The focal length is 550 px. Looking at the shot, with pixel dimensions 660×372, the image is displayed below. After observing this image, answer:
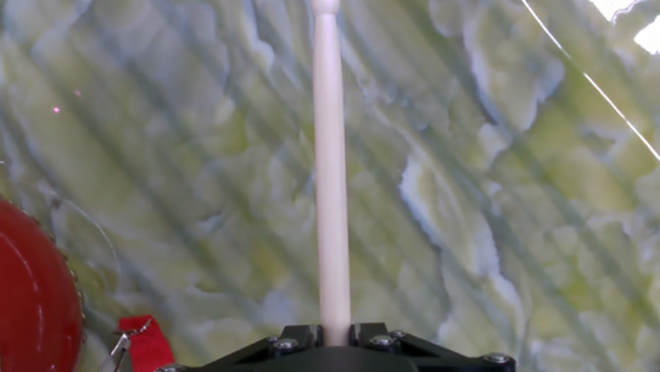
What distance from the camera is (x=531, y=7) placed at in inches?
13.68

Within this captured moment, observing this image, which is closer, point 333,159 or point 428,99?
point 333,159

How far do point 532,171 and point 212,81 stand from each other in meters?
0.211

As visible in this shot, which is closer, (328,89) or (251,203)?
(328,89)

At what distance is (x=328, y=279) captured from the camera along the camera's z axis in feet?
0.562

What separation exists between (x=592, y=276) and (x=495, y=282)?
6.4cm

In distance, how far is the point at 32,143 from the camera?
13.48 inches

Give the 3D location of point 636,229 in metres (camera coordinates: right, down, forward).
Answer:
(0.200, 0.029, 0.357)

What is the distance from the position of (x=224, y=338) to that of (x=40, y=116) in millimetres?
178

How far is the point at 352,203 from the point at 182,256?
0.113 meters

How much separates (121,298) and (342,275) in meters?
0.227

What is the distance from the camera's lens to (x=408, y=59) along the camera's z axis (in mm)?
347

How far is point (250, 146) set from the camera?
0.347 meters

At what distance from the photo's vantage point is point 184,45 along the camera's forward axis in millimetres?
343

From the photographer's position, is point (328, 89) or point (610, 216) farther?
point (610, 216)

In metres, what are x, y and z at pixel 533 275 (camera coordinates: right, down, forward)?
(0.133, 0.058, 0.357)

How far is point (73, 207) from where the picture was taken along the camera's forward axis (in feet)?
1.132

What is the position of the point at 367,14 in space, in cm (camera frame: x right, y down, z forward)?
(2.3, -10.7, 34.6)

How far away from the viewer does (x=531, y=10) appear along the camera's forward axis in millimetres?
348

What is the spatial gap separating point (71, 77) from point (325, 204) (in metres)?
0.240

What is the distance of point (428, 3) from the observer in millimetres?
346
